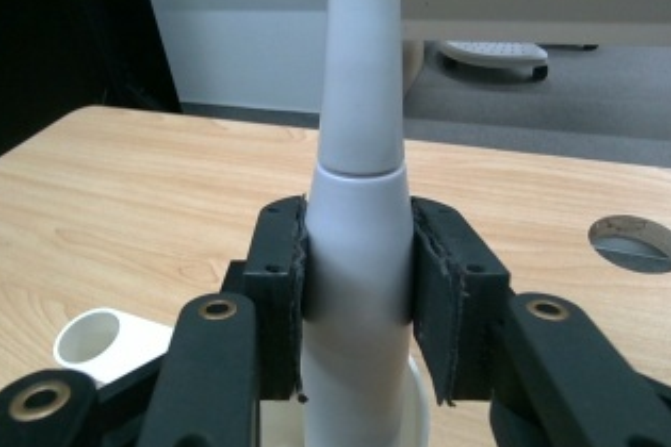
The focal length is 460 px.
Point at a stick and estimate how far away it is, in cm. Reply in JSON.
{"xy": [356, 260], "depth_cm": 8.6}
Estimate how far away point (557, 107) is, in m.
1.491
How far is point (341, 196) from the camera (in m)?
0.084
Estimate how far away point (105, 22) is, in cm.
134.8
